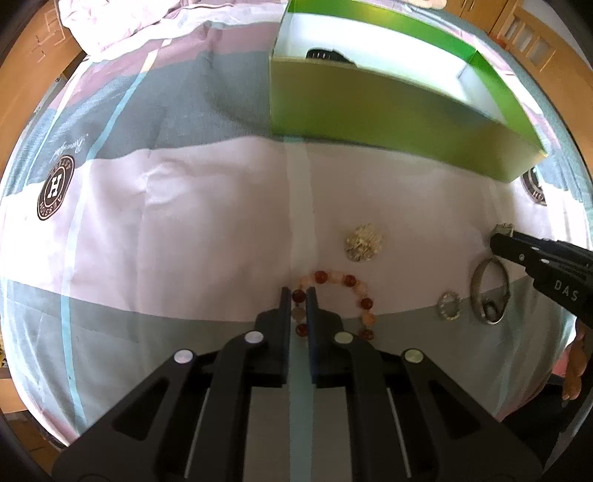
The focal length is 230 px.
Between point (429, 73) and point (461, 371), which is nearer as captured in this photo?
point (461, 371)

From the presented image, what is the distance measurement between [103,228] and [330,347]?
18.2 centimetres

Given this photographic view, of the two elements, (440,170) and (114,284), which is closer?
(114,284)

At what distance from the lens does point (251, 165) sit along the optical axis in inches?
6.03

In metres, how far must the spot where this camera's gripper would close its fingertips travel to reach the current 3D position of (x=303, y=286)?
0.007

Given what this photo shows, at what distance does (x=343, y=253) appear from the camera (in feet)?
0.465

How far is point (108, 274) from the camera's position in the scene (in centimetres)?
12.5

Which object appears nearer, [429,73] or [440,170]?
[440,170]

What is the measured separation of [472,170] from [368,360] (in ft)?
0.698

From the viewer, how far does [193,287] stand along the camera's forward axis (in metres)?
0.129

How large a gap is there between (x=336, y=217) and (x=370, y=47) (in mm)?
264

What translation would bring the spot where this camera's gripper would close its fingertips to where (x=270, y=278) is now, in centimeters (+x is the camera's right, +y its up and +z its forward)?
(-1.6, 0.9, 0.4)

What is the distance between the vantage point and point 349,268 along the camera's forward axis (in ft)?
0.457

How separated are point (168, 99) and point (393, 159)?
0.221m

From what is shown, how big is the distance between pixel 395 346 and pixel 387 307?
2.8cm

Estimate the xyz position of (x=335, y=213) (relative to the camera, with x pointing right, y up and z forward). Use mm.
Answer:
(26, 15, 149)

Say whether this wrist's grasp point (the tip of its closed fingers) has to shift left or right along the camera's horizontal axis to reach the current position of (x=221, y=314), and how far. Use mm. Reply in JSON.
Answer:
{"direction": "left", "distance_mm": 45}

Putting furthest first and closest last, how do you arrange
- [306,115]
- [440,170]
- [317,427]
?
[440,170]
[306,115]
[317,427]

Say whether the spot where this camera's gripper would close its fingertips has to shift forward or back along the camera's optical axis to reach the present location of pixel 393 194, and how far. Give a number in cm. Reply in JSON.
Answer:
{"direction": "forward", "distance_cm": 2.6}

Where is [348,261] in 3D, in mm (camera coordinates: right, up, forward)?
(33, -16, 141)

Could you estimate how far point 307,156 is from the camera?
0.521ft

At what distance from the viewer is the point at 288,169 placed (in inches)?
6.10

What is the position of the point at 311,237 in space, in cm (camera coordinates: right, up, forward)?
(0.9, -0.1, 14.3)

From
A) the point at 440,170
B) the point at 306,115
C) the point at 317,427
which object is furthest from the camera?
the point at 440,170

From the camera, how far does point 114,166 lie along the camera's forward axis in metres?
0.148

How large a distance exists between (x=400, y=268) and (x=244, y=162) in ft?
0.431

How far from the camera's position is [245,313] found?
0.128 metres
